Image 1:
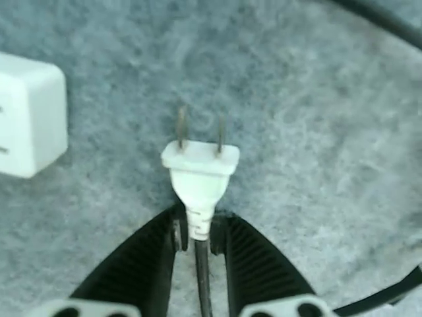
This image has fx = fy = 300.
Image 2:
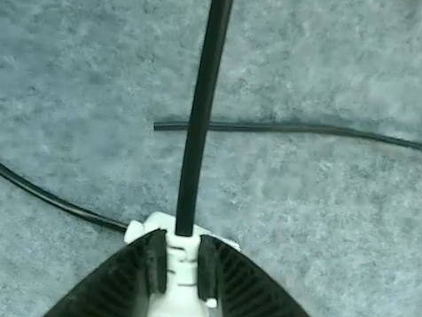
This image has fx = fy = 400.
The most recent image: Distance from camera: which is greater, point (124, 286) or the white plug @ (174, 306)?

white plug @ (174, 306)

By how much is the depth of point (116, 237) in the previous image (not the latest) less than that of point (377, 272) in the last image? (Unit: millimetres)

88

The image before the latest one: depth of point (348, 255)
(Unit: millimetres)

114

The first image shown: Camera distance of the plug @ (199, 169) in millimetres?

90

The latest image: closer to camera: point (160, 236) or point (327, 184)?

point (160, 236)

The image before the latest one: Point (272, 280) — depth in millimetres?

87

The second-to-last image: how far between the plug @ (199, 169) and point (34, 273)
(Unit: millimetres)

91

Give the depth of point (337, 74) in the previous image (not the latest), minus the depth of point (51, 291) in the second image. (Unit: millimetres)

-136

